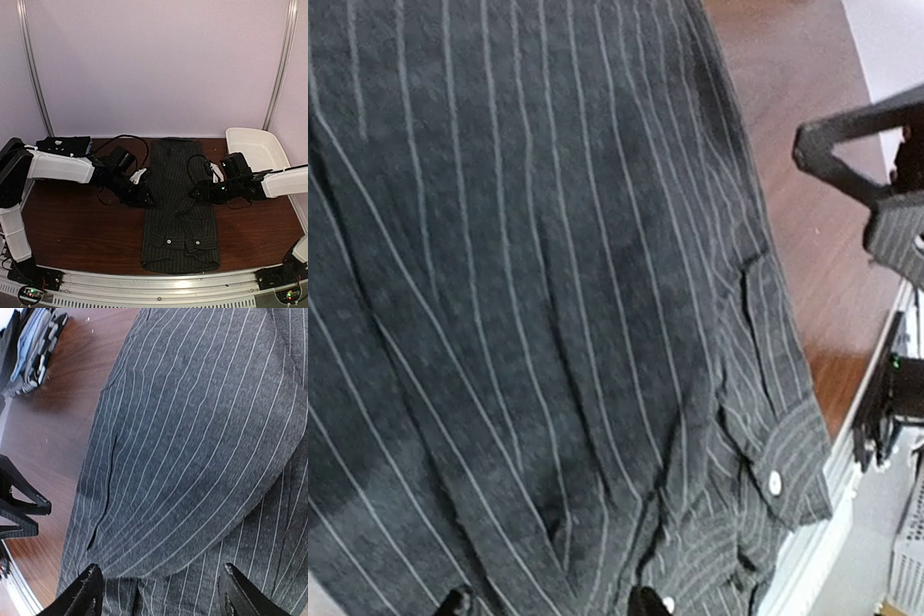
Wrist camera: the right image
What vertical offset, in the gripper frame, lies between the striped cloth located at [505, 269] and the gripper's approach axis? I need it in m. Roughly is fine.
=> 0.05 up
Align with the striped cloth located at [505, 269]: left or right?
=> left
Along the direction of approach, how far does the striped cloth located at [505, 269] lie ahead of the tips? I need it in m. Roughly is fine.
=> 0.07
